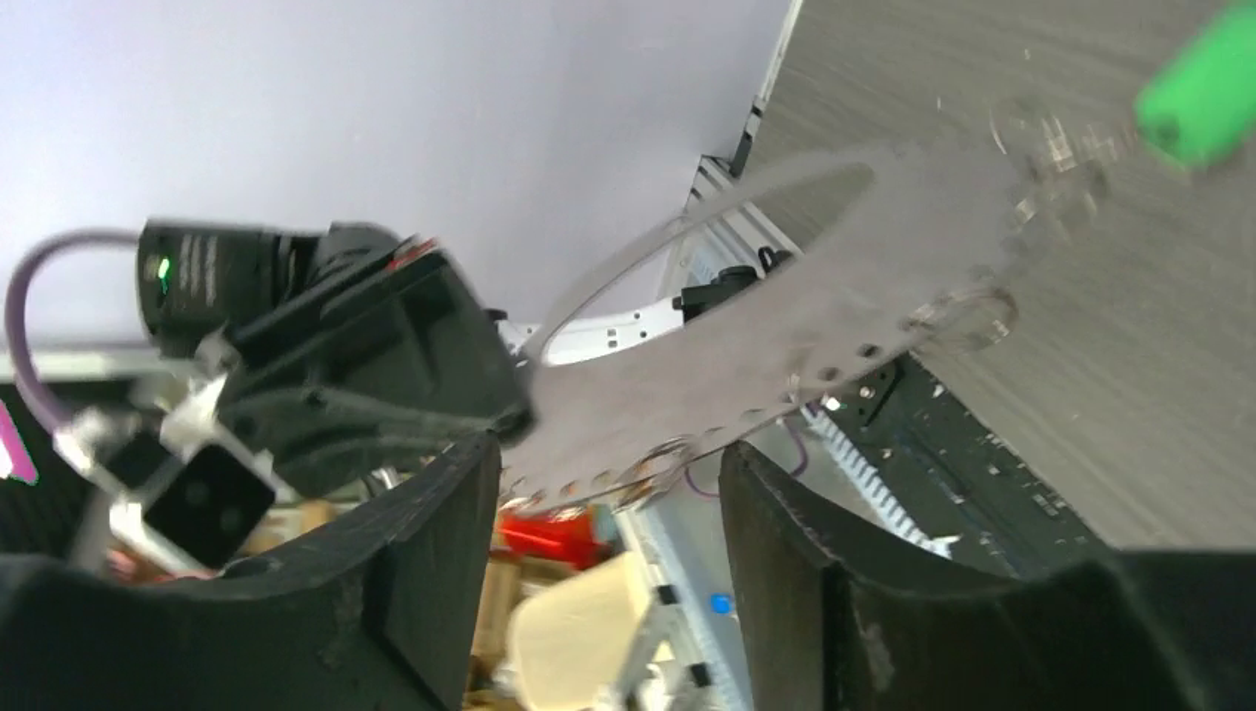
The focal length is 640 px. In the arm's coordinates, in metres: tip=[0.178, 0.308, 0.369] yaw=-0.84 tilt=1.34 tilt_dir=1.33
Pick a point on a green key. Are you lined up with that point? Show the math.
Green key: at (1197, 102)
Spot straight below the gripper: right of the image
Error right in the image ≈ -0.037 m
Error up in the image ≈ 0.163 m
Image right, in the arm's axes = (cos(yaw), sin(yaw)) = (cos(-0.84), sin(-0.84)) = (0.667, -0.745)
Image up, in the arm's axes = (-sin(yaw), cos(yaw)) = (0.745, 0.667)
Move = error right × image right + error up × image up = -0.037 × (0.667, -0.745) + 0.163 × (0.745, 0.667) = (0.097, 0.136) m
Target = tip + move = (0.178, 0.308) + (0.097, 0.136) = (0.275, 0.444) m
Length of the move = √(0.097² + 0.136²) = 0.167 m
Lined up (within 0.02 m)? 0.167 ≥ 0.02, so no
